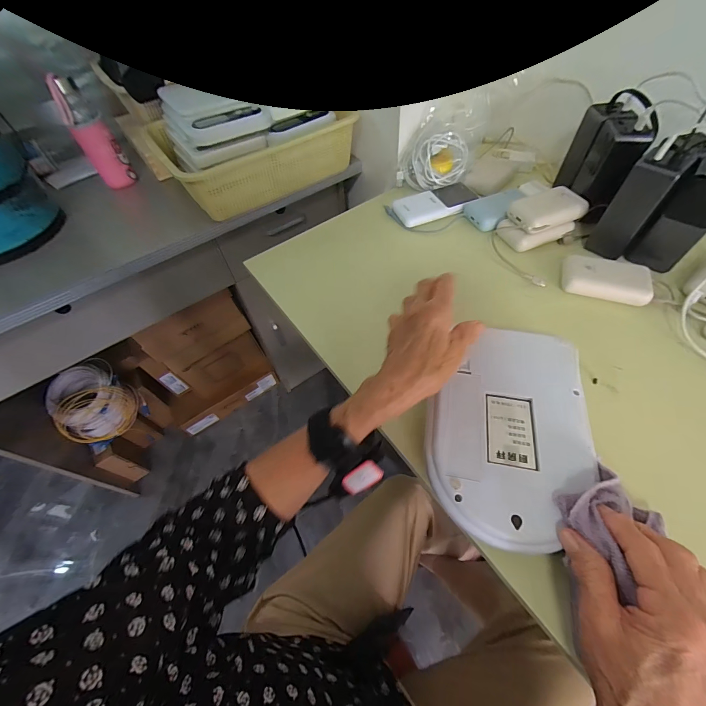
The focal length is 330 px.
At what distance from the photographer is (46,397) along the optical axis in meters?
0.92

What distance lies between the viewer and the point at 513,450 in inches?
12.13

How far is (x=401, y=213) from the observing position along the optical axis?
556 mm

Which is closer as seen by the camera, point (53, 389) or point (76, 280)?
point (76, 280)

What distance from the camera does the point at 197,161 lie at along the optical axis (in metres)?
0.55

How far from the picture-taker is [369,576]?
48.9cm

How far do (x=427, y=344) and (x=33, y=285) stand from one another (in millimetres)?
730

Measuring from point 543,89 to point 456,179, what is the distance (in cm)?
22.0

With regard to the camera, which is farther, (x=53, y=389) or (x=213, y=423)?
(x=213, y=423)

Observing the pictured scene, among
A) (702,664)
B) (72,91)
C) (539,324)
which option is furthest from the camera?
(72,91)

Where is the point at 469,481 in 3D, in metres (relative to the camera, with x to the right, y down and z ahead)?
(0.104, 0.116, 0.292)

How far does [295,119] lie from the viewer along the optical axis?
1.996ft

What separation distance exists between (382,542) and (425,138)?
2.253 ft

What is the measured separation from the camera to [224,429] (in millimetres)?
1230

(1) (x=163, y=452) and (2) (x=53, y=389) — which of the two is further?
(1) (x=163, y=452)

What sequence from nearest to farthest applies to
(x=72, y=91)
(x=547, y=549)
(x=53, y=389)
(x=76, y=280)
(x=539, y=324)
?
(x=547, y=549), (x=539, y=324), (x=72, y=91), (x=76, y=280), (x=53, y=389)

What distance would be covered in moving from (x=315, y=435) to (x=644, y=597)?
0.814 feet

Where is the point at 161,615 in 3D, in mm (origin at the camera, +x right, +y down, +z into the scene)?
(-118, 162, 201)

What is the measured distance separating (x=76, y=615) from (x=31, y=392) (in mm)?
935

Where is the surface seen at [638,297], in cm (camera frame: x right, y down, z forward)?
(37.1, -7.2, 42.2)

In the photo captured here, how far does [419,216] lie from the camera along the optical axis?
0.55m

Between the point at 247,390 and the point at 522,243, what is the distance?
3.318ft

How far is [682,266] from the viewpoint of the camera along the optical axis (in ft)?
1.54
